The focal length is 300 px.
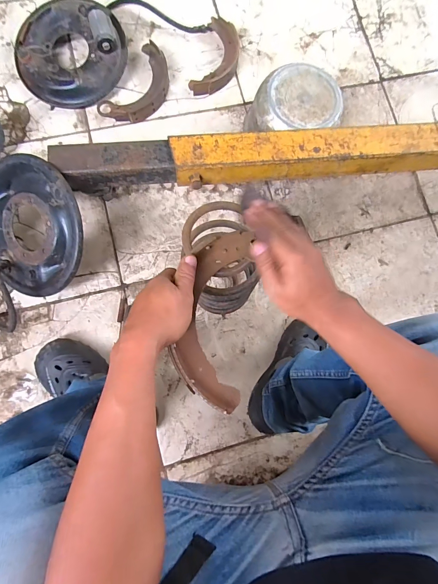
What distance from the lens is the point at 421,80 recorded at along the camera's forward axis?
838 millimetres

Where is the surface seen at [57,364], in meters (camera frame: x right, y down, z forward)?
(-0.326, 0.147, 0.610)

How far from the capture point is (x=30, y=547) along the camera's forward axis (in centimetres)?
22.8

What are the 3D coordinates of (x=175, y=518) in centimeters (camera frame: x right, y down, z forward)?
(-4.3, 22.5, 30.1)

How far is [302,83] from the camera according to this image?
669 millimetres

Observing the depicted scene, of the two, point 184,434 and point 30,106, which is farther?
point 30,106

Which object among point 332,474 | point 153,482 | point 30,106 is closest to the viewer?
point 153,482

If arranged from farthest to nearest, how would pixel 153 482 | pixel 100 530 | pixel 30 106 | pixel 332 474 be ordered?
pixel 30 106 > pixel 332 474 > pixel 153 482 > pixel 100 530

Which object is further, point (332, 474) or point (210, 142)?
point (210, 142)

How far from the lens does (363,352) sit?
0.32 meters

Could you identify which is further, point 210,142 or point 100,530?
point 210,142

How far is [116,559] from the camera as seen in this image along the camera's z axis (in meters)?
0.21

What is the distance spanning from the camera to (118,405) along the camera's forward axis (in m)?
0.26

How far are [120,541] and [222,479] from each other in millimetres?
492

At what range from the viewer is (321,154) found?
23.75 inches

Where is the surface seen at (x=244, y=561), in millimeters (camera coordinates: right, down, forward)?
(25, 266, 298)

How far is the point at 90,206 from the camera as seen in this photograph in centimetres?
72.0

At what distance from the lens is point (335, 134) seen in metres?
0.61

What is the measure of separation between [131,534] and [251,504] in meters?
0.16

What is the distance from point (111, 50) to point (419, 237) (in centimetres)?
88.7

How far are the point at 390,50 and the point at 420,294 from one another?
686 millimetres

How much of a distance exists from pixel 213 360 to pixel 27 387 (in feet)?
1.34

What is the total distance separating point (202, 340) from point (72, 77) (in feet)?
2.27
